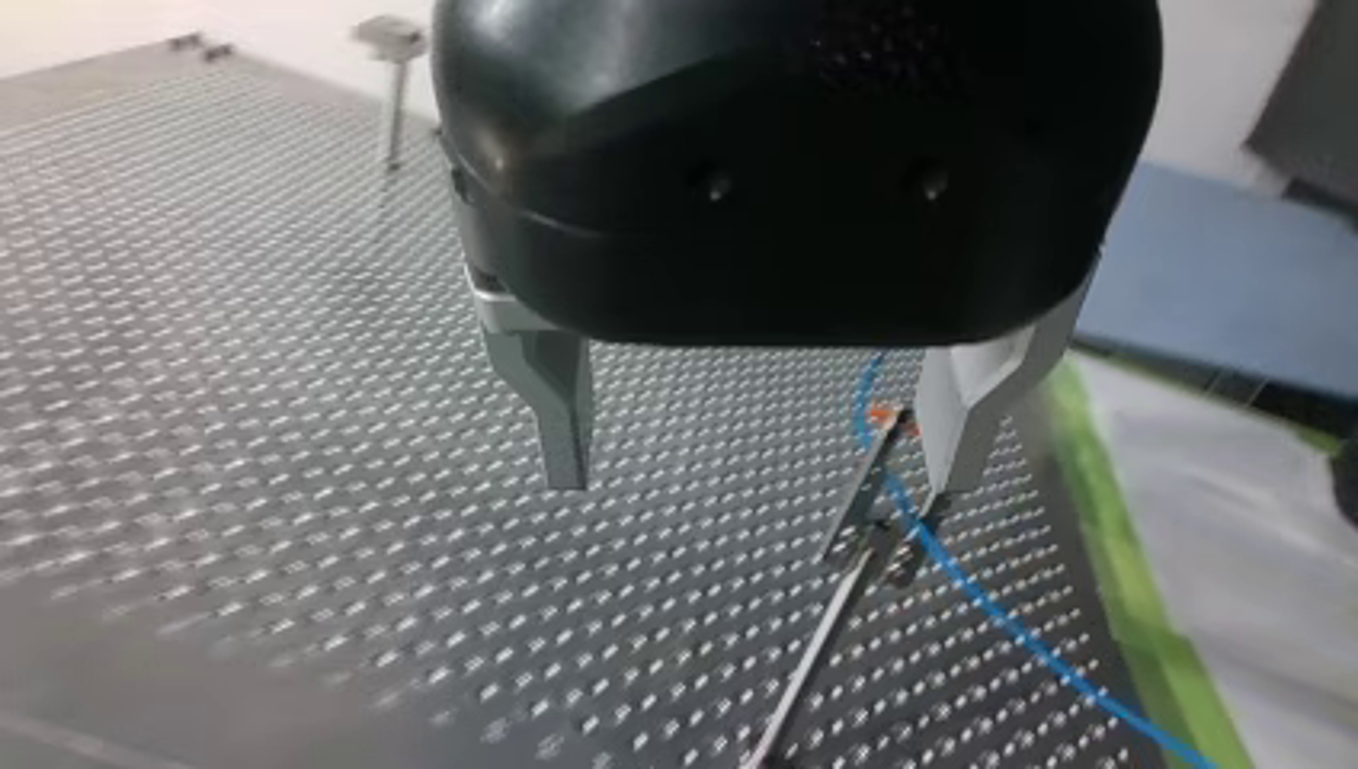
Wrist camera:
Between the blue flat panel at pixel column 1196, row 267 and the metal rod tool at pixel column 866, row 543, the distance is 96.6 cm.
